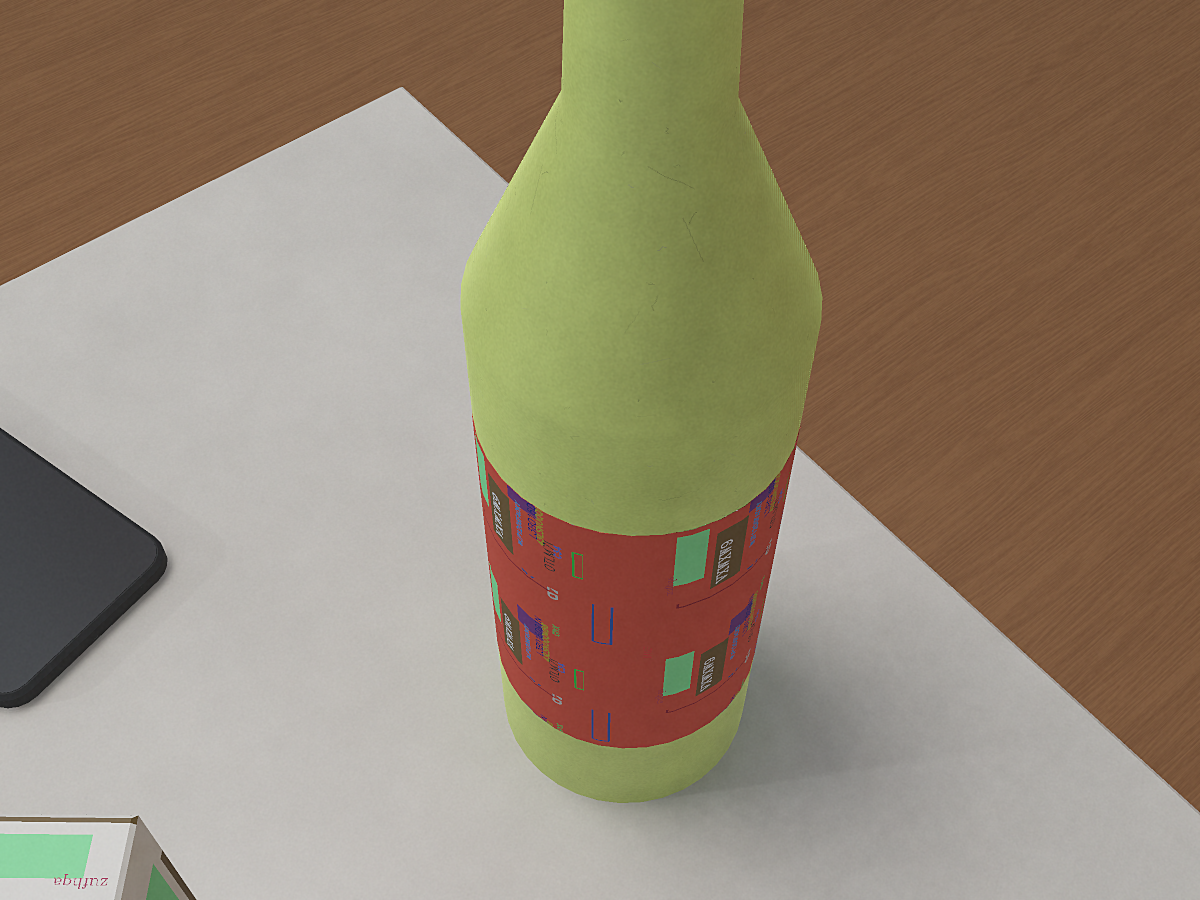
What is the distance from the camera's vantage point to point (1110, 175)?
5.705 feet

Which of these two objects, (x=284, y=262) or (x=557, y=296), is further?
(x=284, y=262)

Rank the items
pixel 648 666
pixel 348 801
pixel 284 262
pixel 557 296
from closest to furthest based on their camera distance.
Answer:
pixel 557 296, pixel 648 666, pixel 348 801, pixel 284 262

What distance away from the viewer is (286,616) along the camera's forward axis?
1.515 ft

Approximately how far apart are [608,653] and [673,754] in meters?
0.068

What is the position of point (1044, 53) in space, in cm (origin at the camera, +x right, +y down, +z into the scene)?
(59.1, -52.7, 187.5)

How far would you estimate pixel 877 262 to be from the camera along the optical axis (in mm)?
1651

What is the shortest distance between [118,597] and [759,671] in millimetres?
208

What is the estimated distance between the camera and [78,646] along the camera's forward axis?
0.448m

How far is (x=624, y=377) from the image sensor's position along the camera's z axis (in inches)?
10.55

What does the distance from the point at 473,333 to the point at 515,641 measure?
11.5 centimetres

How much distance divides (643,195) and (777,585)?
9.60 inches

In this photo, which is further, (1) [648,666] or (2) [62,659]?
(2) [62,659]

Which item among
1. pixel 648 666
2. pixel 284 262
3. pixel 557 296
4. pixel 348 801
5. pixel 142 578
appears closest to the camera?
pixel 557 296

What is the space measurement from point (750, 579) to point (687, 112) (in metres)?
0.138

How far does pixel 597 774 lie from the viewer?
410 millimetres

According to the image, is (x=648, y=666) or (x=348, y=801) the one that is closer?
(x=648, y=666)

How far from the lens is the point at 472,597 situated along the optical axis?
46.6 centimetres

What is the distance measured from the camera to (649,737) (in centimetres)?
38.8

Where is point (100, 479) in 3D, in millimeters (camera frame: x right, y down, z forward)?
(-175, 10, 493)

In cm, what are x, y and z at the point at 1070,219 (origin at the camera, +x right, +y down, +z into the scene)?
(56.5, -27.7, 169.4)

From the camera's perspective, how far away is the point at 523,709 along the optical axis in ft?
1.331
